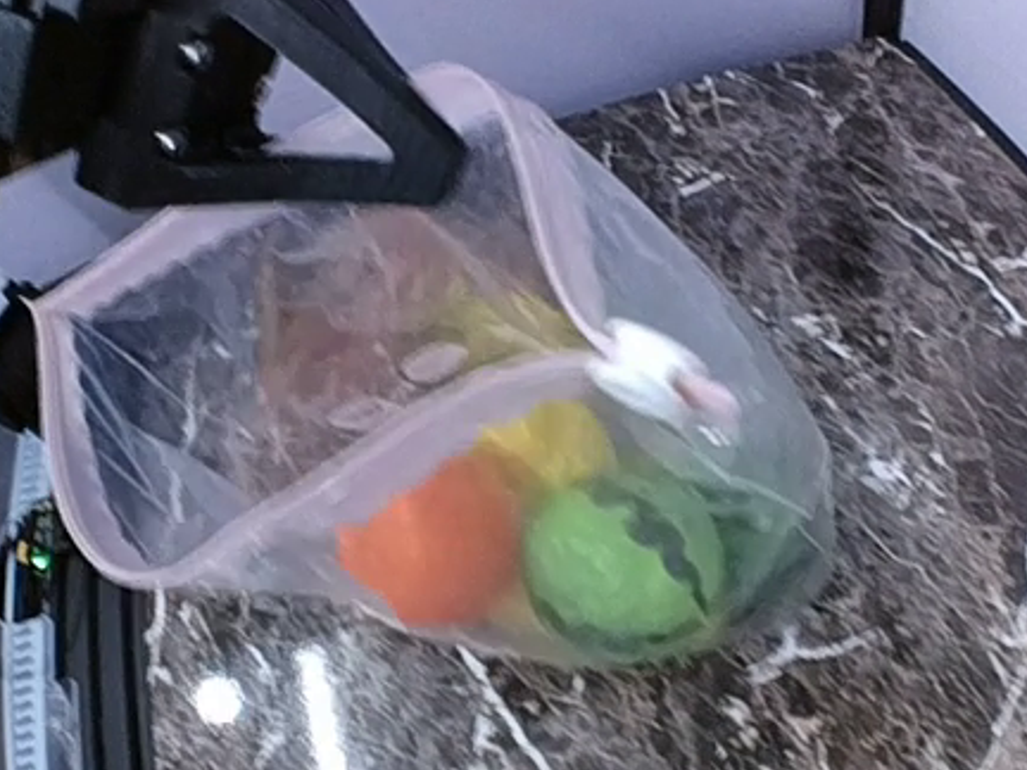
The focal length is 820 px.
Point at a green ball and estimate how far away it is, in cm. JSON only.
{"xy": [621, 550], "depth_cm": 28.9}
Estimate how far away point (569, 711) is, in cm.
40.4
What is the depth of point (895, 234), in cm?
52.5
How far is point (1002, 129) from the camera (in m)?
0.580
